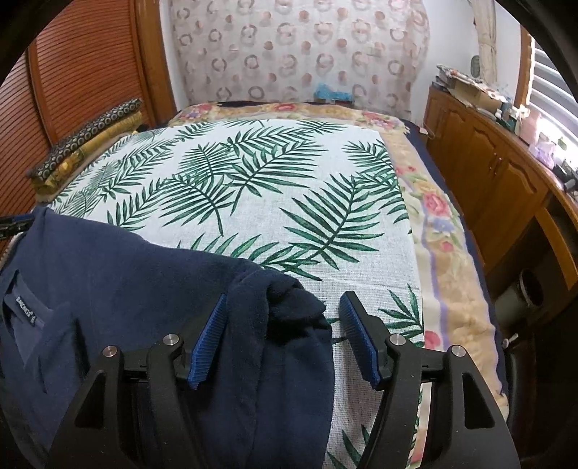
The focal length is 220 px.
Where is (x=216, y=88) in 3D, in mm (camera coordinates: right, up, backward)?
(-631, 1449, -1716)

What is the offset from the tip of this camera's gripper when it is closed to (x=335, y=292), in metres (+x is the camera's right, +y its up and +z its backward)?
(0.031, 0.004, 0.000)

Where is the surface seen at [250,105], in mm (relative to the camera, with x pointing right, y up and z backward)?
(-205, 859, -1228)

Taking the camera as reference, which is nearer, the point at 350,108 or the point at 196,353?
the point at 196,353

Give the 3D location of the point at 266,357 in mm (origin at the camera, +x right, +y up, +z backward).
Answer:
(-8, -58, -97)

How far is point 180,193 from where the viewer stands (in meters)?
0.204

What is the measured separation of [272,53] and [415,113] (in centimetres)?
137.5

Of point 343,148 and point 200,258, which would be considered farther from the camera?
point 343,148

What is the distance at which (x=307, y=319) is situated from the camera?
0.103m

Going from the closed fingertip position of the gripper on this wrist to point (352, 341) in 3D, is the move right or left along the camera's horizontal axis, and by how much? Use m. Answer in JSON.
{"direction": "right", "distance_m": 0.030}

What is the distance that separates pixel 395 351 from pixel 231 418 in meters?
0.075

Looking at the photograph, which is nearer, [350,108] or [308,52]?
[350,108]

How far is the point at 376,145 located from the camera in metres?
0.254

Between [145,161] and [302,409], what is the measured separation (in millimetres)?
341

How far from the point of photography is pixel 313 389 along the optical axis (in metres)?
0.084

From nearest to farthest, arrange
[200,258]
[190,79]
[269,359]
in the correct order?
[269,359]
[200,258]
[190,79]

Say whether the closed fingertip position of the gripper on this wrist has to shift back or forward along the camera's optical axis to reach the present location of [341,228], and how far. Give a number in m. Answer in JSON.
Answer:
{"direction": "forward", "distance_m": 0.033}

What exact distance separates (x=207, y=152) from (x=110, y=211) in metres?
0.142

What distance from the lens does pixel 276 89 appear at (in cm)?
167.3

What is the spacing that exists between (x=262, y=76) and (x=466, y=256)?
2.004 m

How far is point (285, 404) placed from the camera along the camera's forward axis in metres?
0.079

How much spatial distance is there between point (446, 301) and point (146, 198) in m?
0.549

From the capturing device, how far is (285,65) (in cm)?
148.9

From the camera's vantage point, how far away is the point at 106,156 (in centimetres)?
32.1

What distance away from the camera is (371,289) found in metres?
0.128

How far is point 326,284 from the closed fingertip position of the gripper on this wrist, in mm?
27

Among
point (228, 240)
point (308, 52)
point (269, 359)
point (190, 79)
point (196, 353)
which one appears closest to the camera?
point (196, 353)
